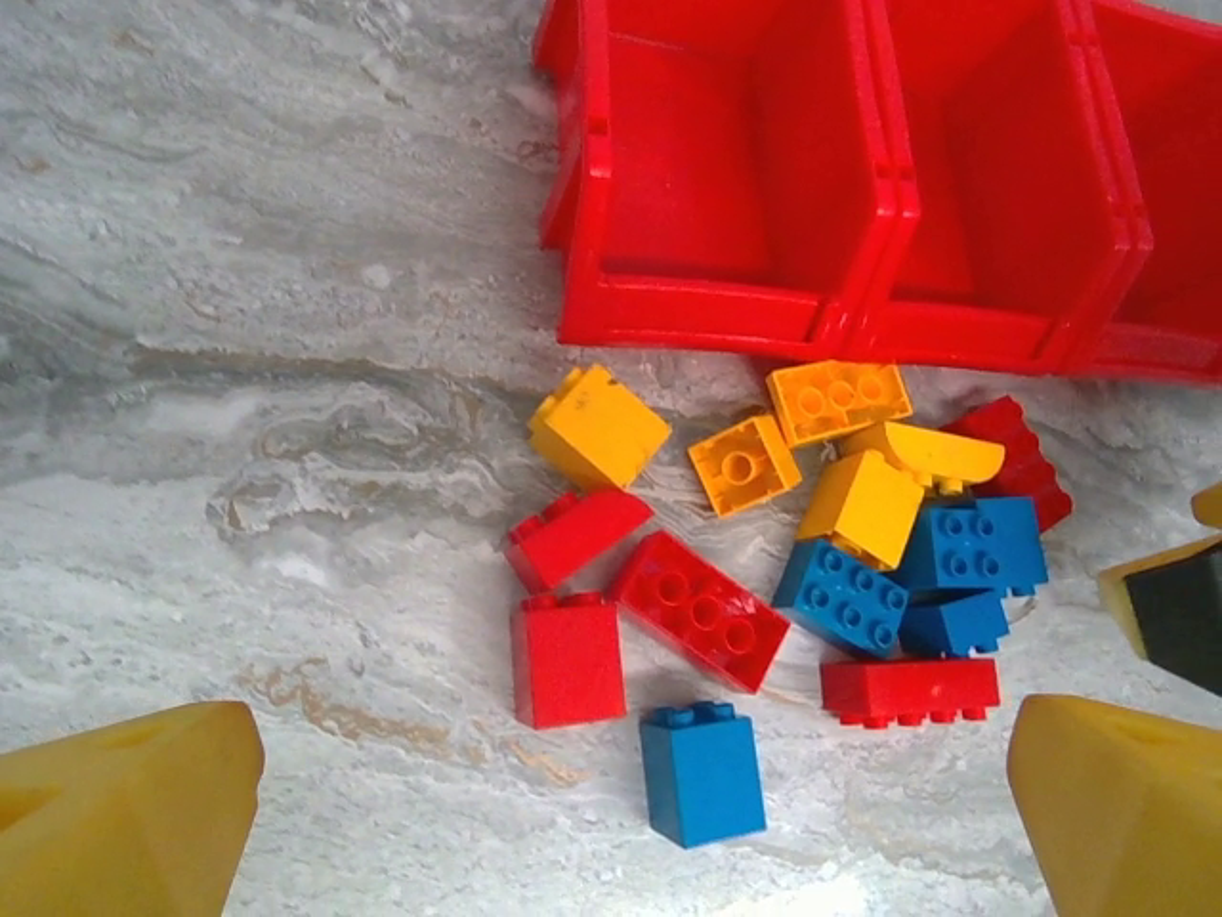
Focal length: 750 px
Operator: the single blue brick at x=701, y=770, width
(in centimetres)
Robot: Around 4.2 centimetres.
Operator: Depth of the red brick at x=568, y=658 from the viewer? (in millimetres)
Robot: Around 250 millimetres.
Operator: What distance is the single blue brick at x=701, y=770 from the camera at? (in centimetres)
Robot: Around 25.5 centimetres.
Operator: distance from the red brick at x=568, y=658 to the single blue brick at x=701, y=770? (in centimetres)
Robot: Around 6.1 centimetres.
